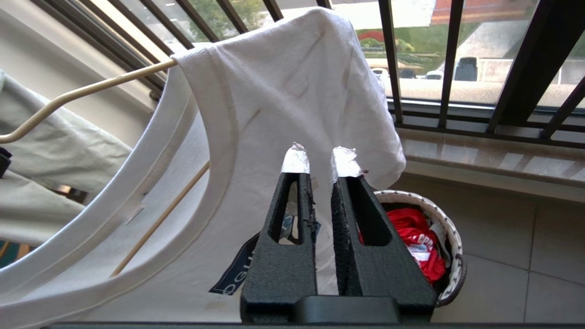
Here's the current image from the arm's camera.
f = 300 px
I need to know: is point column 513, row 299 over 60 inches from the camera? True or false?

false

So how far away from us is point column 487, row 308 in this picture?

The camera is 39.0 inches from point column 487, row 308.

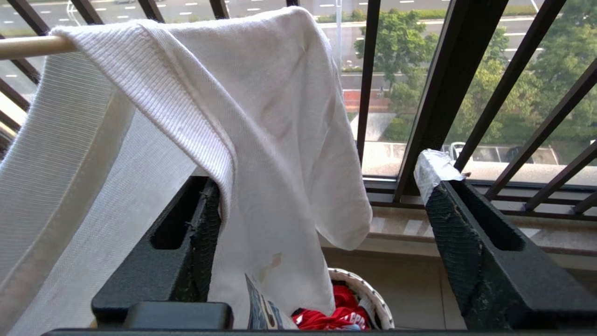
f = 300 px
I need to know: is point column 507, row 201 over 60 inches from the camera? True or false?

false

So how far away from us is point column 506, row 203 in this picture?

The camera is 36.2 inches from point column 506, row 203.

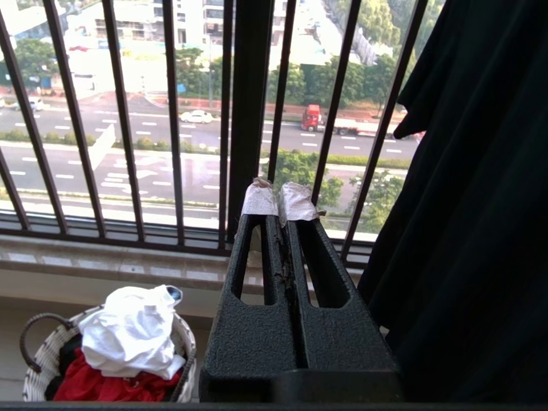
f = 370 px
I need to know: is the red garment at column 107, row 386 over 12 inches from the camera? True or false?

true

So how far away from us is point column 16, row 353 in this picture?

The camera is 46.2 inches from point column 16, row 353.

